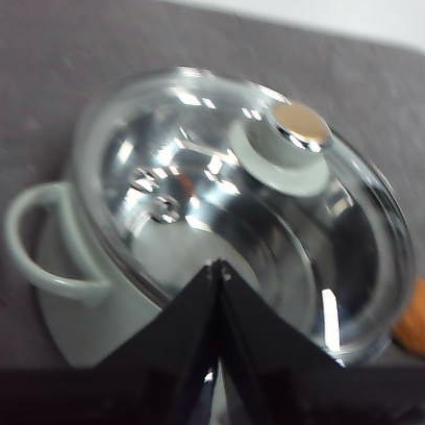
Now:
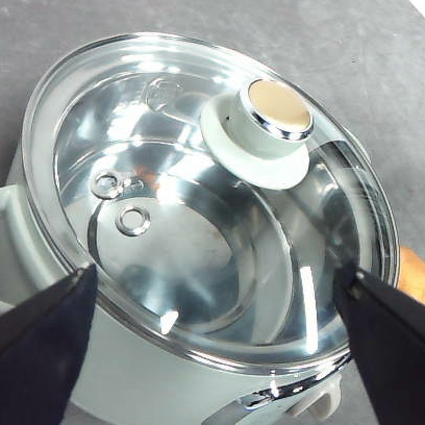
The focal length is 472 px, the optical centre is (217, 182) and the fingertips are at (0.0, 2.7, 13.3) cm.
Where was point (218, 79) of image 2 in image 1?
[247, 109]
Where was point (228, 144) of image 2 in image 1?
[254, 156]
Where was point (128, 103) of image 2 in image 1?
[167, 133]
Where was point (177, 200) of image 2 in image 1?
[206, 226]
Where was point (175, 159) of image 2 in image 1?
[205, 187]
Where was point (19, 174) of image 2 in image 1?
[69, 175]
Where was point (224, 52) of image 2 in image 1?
[255, 87]
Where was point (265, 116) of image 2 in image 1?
[287, 129]
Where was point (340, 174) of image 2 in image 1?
[355, 190]
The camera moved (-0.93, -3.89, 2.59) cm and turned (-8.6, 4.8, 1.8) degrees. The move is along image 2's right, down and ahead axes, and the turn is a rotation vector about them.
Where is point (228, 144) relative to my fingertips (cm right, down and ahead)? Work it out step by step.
Match in image 1: (254, 156)
Lens distortion: small
Corrected for the turn = (254, 156) rotated by (8.6, -4.8, -1.8) degrees = (213, 83)
Disparity in y = 83 - 144 = -61 px
Pixels from centre = 83 - 182 = -99 px
Depth = (focal length * move down - pixels from centre * move ahead) / disparity = (472 * (-3.89) - (-99) * 2.59) / (-61) = (-1836.08 - (-256.41)) / (-61) = -1579.67 / (-61) = 25.9 cm
Right of the camera = (x - centre x) * depth / focal length = (228 - 217) * 25.9 / 472 = 0.6 cm
Down from the camera = (y - centre y) * depth / focal length = (144 - 182) * 25.9 / 472 = -2.1 cm
From the fingertips = (right, down, depth) - fingertips = (0.6, -2.1, 25.9) - (0.0, 2.7, 13.3) = (0.6, -4.8, 12.6) cm
If I closed now, would that point be between the fingertips? no
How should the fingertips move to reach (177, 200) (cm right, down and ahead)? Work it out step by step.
Match in image 1: (206, 226)
Lens distortion: small
Corrected for the turn = (206, 226) rotated by (8.6, -4.8, -1.8) degrees = (167, 156)
Disparity in y = 156 - 200 = -44 px
Pixels from centre = 156 - 182 = -26 px
Depth = (focal length * move down - pixels from centre * move ahead) / disparity = (472 * (-3.89) - (-26) * 2.59) / (-44) = (-1836.08 - (-67.34)) / (-44) = -1768.74 / (-44) = 40.2 cm
Right of the camera = (x - centre x) * depth / focal length = (177 - 217) * 40.2 / 472 = -3.4 cm
Down from the camera = (y - centre y) * depth / focal length = (200 - 182) * 40.2 / 472 = 1.5 cm
From the fingertips = (right, down, depth) - fingertips = (-3.4, 1.5, 40.2) - (0.0, 2.7, 13.3) = (-3.4, -1.2, 26.9) cm
If I closed now, would that point be between the fingertips? no
